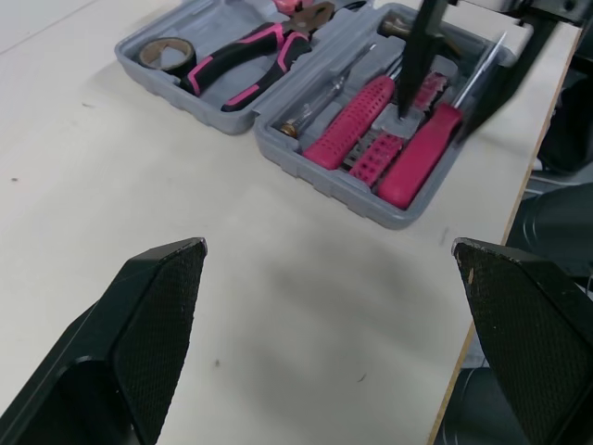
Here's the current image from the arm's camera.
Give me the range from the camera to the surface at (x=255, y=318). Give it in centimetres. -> Looks like 19.3 cm.
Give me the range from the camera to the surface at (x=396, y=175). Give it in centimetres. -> Looks like 22.6 cm.
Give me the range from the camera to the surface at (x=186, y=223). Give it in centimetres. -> Looks like 21.9 cm.
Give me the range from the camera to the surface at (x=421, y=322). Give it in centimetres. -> Looks like 19.8 cm.
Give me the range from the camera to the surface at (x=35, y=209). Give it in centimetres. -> Looks like 22.0 cm.
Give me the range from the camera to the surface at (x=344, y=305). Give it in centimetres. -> Looks like 20.0 cm.
